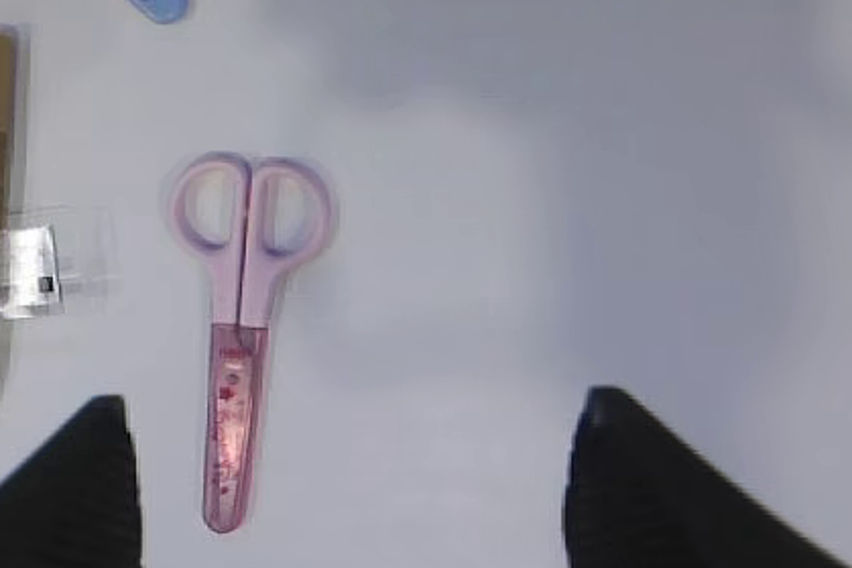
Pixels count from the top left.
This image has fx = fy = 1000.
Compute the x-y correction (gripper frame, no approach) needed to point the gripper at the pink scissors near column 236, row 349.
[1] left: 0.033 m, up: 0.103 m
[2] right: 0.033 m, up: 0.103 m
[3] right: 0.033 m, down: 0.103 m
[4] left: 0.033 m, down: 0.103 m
[4]
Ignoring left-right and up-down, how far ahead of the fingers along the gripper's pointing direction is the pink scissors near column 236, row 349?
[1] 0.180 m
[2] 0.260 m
[1]
